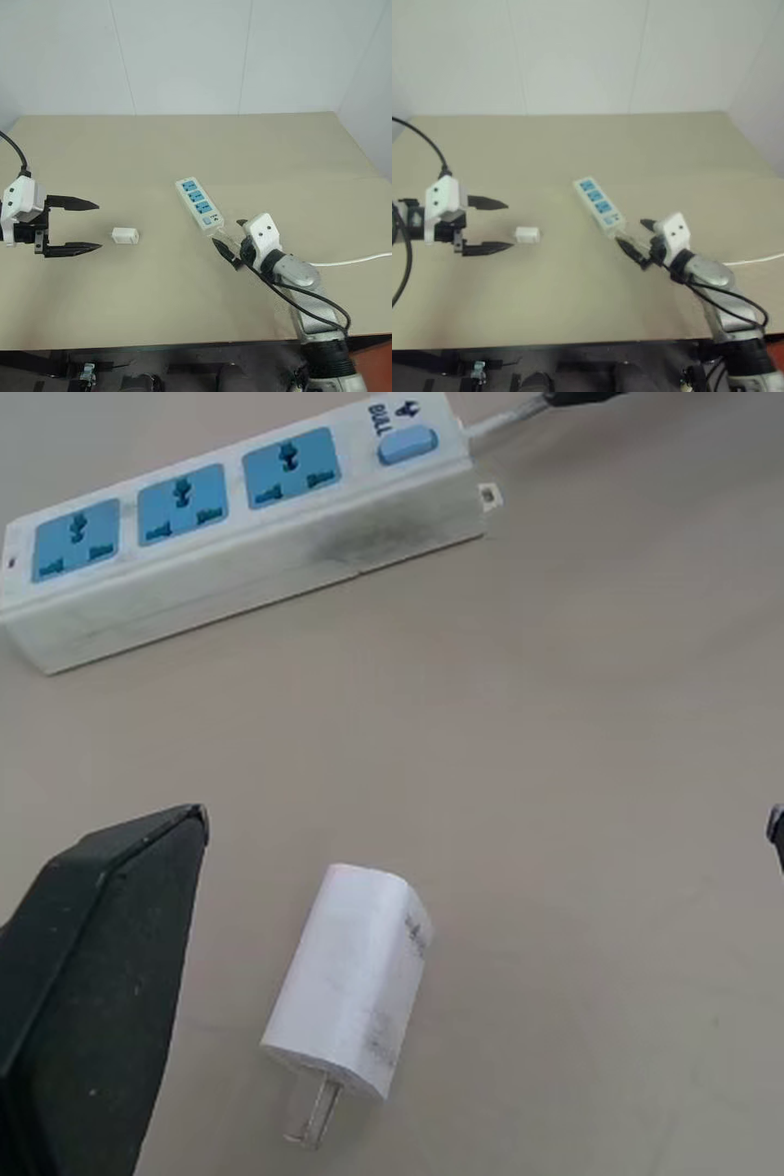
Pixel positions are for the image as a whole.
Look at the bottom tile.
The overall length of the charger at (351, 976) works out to 7.1 centimetres.
